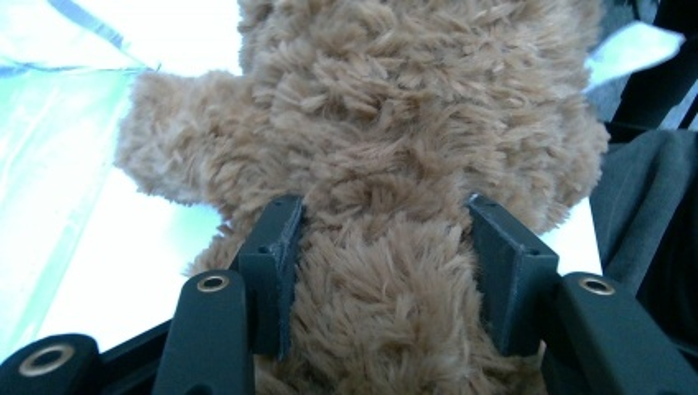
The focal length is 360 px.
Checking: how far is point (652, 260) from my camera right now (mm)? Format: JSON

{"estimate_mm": 267}

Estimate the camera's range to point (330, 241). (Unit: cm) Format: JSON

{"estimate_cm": 9.5}

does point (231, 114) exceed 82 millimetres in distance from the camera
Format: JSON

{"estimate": true}

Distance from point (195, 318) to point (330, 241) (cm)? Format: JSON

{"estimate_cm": 4.3}

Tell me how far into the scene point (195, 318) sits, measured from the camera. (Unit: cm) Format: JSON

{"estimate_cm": 5.7}

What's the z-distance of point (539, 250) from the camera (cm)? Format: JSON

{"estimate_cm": 7.5}

